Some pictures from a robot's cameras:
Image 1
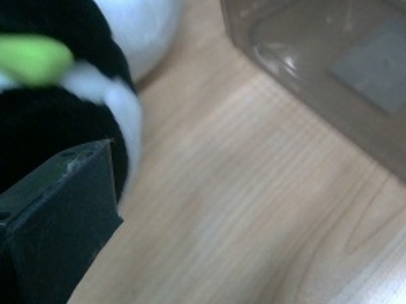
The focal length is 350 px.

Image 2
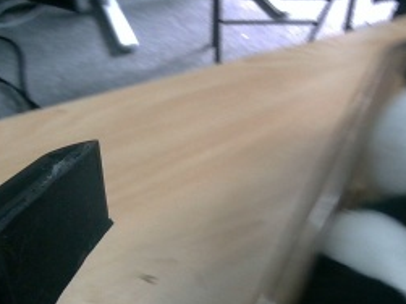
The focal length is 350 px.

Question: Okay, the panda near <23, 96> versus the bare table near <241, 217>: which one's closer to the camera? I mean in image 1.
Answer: The panda.

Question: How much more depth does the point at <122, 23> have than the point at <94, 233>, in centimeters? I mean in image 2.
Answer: 146.6 cm.

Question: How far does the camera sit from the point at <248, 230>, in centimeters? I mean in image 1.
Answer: 17.9 cm.

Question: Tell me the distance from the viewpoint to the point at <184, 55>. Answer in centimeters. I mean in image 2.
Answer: 145.6 cm.

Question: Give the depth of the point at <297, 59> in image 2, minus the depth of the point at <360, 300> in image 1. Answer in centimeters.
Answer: 24.8 cm.

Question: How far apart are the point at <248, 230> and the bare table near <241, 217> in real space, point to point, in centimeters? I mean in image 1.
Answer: 0.8 cm.

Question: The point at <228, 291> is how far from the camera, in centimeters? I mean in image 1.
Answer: 16.7 cm.

